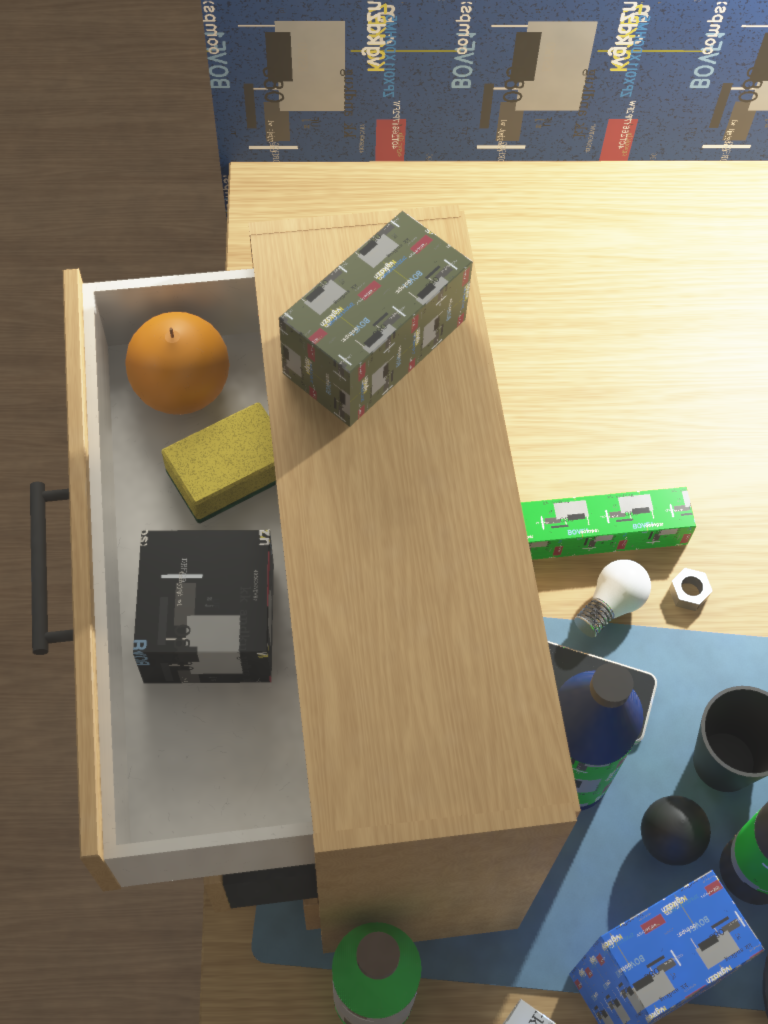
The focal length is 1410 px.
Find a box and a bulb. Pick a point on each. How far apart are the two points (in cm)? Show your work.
Box: at (608, 522), depth ≈ 129.8 cm
Bulb: at (614, 596), depth ≈ 125.9 cm
Difference across the image ≈ 6.6 cm
Depth difference = 129.8 − 125.9 = 3.9 cm
Straight-line distance = √(difference across the image² + depth difference²) = √(6.6² + 3.9²) = 7.7 cm
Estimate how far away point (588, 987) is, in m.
1.107
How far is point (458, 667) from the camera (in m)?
0.910
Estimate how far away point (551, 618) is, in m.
1.292
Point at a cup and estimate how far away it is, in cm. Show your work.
Pixel: (733, 739)
Edges: (730, 687), (730, 791)
Span in pixels = 791 − 687 = 104 px
Physical span ≈ 9.1 cm
Distance = focal length × physical span ÷ span in pixels = 1410 × 9.1 ÷ 104 = 123.4 cm
